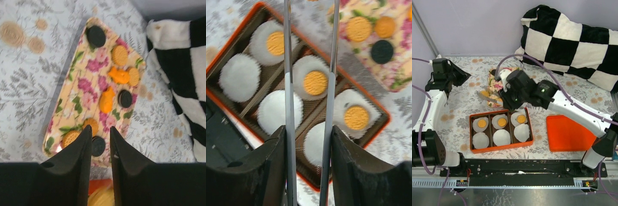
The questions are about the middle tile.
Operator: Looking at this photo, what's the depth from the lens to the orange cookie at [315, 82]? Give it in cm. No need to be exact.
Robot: 37 centimeters
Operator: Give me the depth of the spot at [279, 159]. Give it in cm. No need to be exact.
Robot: 10 centimeters
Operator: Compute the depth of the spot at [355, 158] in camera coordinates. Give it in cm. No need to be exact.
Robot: 8 centimeters
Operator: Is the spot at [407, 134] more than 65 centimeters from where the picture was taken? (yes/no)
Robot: no
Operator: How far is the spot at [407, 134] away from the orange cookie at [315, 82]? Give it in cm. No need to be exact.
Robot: 21 centimeters
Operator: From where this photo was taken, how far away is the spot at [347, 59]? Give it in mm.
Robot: 377 millimeters
